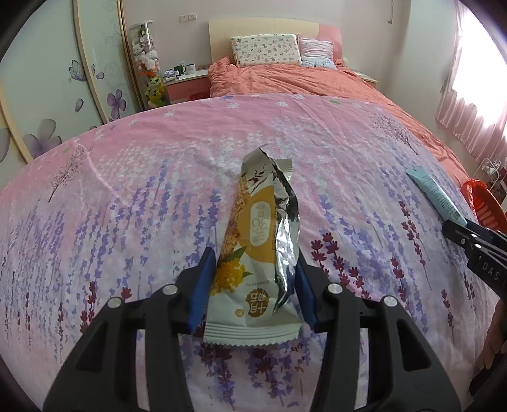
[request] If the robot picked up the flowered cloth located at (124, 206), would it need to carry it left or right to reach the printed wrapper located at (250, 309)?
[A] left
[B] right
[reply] [B]
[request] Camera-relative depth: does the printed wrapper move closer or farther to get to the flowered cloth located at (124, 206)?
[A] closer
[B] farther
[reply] [B]
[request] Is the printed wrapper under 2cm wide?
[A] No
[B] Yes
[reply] [A]
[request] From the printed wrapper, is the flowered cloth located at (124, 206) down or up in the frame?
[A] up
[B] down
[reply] [A]
